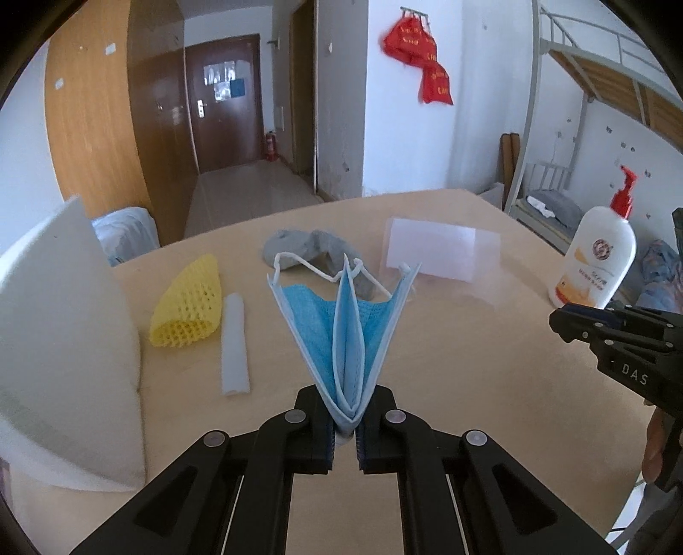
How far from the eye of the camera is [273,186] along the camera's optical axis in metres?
2.394

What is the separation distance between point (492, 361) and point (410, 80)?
158.2cm

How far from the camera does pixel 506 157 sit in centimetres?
166.7

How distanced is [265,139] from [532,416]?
3.825 metres

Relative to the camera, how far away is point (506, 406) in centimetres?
16.7

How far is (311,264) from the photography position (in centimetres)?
28.5

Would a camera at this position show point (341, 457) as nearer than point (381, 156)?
Yes

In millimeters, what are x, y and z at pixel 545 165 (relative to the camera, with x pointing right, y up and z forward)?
(1257, 820, 1111)

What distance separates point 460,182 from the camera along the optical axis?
1.751m

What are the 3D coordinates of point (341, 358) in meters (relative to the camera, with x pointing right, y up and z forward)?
(0.000, -0.021, 0.091)

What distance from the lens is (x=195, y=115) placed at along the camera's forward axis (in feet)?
7.843

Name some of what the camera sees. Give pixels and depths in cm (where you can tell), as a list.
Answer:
- grey sock (313,252): 25.6 cm
- white foam strip (234,345): 20.5 cm
- yellow foam net (189,307)
- white foam board (51,341)
- wooden table (470,384): 18.4 cm
- folded blue face mask (346,337): 9.7 cm

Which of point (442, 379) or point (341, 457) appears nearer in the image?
point (341, 457)

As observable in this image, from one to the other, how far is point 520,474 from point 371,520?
0.117 m

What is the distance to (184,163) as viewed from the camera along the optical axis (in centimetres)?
203.3

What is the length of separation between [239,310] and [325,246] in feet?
0.329

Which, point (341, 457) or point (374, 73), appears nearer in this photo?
point (341, 457)

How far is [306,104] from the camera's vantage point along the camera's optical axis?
2076 millimetres
